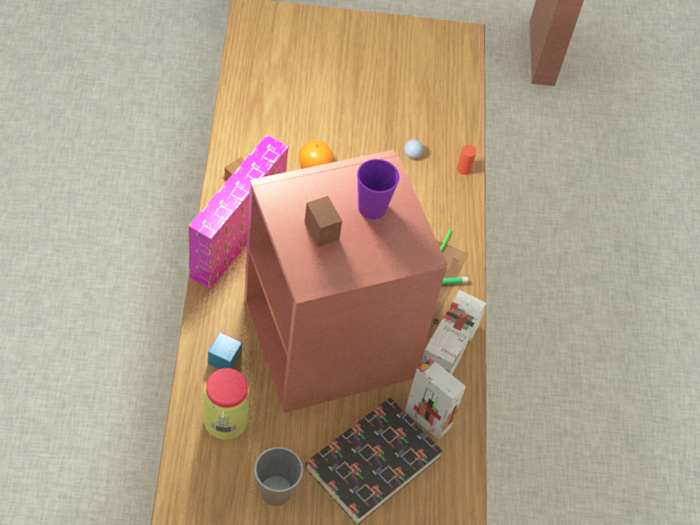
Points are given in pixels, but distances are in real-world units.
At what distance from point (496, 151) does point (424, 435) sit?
59.84 inches

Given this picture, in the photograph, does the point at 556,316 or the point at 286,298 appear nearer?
the point at 286,298

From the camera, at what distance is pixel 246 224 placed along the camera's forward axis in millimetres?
2652

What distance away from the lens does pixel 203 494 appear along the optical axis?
7.878 ft

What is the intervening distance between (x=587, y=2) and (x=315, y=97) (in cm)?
157.5

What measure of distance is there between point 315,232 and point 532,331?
1379mm

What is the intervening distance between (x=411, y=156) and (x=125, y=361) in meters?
0.968

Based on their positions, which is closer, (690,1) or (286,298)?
(286,298)

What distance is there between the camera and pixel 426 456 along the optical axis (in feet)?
8.060

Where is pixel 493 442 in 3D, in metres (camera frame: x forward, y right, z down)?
(3.274, 0.366, 0.461)

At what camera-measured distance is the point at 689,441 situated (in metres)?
3.331

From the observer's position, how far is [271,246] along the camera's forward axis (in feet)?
8.119

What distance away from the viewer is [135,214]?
3.563 metres

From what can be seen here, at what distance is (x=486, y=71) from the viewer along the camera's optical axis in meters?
3.993

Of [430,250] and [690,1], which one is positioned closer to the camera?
[430,250]

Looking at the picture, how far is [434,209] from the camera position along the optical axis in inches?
111.28

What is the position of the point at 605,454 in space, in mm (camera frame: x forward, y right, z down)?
(3286, 655, 492)
